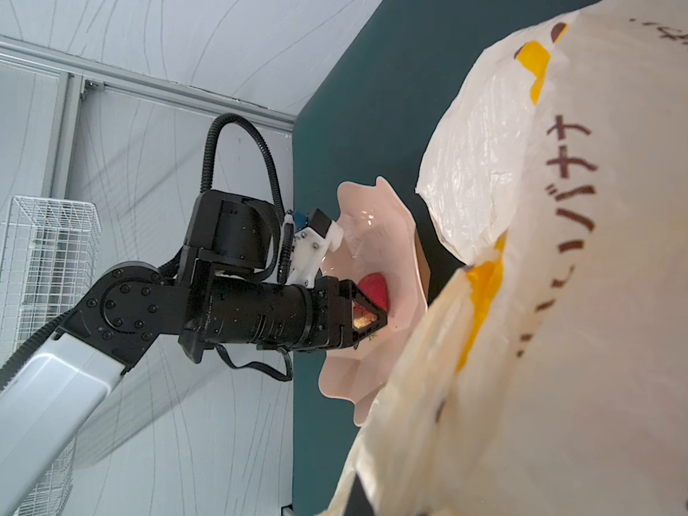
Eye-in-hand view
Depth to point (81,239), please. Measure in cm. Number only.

67.6

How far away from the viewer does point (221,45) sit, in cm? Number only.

69.6

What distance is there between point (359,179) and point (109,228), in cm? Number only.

44.8

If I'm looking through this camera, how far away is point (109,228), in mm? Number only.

718

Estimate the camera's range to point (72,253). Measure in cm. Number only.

66.5

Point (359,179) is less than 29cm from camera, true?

No.

